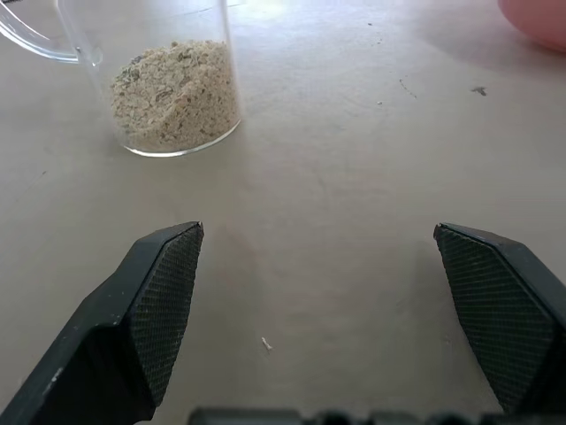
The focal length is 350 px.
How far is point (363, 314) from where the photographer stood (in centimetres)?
10.1

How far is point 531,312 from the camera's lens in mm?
63

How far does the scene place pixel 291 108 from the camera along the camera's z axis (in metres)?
0.175

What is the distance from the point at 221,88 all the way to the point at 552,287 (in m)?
0.134

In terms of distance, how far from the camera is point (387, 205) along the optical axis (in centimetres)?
12.7

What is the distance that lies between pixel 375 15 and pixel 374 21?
0.43 inches

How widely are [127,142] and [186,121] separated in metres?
0.031

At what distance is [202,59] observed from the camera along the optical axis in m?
0.142

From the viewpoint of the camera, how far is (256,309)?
0.104 meters

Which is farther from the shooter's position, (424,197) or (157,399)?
(424,197)

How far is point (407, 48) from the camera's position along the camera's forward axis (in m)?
0.211

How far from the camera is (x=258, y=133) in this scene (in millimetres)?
164

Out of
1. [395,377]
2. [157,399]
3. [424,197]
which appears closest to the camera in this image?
[157,399]

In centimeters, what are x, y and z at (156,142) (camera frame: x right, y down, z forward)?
(-5.6, -3.3, 15.3)

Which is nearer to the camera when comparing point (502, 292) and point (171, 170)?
point (502, 292)

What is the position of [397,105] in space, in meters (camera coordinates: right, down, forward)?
(0.056, -0.054, 0.171)

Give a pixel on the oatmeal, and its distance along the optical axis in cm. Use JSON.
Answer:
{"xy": [174, 96], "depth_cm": 14.4}

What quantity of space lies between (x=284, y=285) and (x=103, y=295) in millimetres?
57
